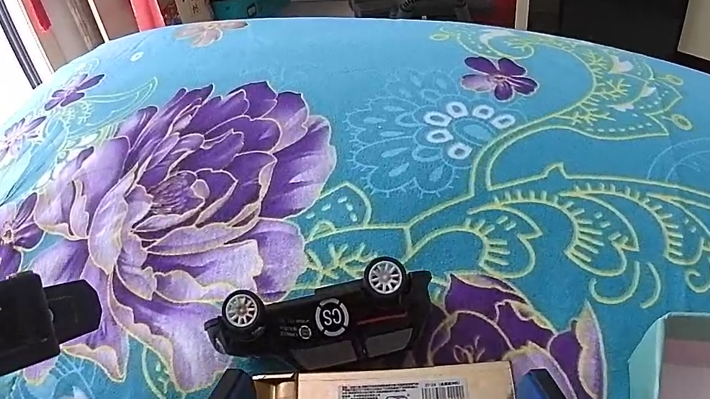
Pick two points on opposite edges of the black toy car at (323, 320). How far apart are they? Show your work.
True size: about 6.7 cm
Endpoints: (214, 346), (428, 295)
Size in the image = sqrt((428 - 214)^2 + (346 - 295)^2) = 220 px
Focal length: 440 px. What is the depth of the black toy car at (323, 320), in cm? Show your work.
Depth = focal length * true size / size in the image = 440 * 6.7 / 220 = 13.4 cm
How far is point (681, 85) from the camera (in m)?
0.223
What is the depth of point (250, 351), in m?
0.125
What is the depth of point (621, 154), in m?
0.190
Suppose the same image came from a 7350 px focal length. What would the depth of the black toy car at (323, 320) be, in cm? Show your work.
Depth = focal length * true size / size in the image = 7350 * 6.7 / 220 = 223.8 cm
